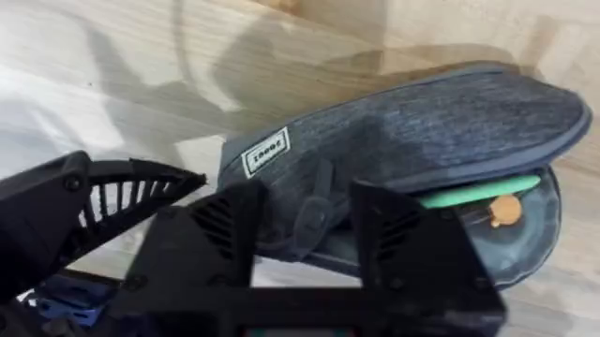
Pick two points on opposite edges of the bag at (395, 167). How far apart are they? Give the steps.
Physical span ≈ 21.9 cm
Endpoints: (222, 154), (556, 180)
Apparent span = sqrt((556 - 222)^2 + (180 - 154)^2) = 335 px
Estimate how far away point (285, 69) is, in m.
0.24
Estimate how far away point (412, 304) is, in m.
0.10
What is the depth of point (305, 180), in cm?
20.1
